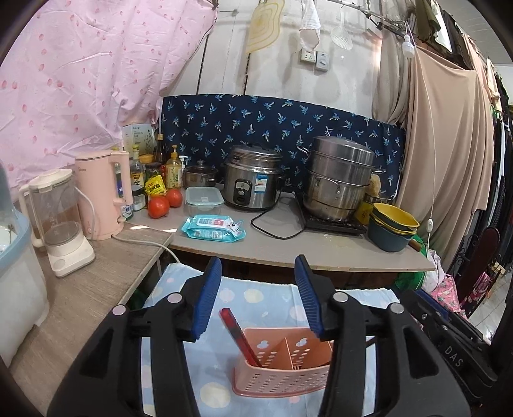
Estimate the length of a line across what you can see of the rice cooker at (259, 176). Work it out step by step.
True size ≈ 24.5 cm
Endpoints: (225, 175), (281, 178)
Size in pixels = √((281 − 225)² + (178 − 175)²) = 56 px
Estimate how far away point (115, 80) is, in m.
0.53
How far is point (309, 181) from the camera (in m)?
0.78
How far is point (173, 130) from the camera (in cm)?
101.3
